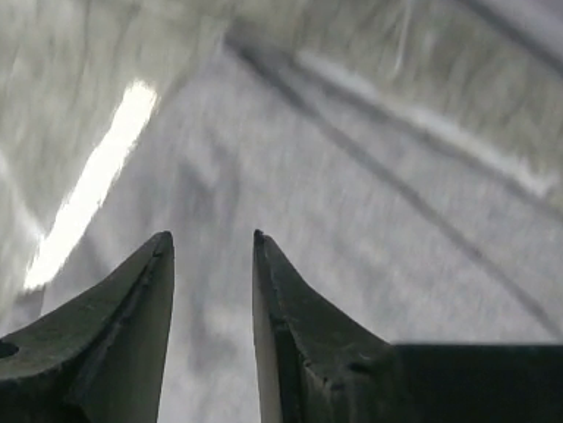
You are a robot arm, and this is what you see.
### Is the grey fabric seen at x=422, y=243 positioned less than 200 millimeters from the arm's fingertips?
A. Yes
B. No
A. Yes

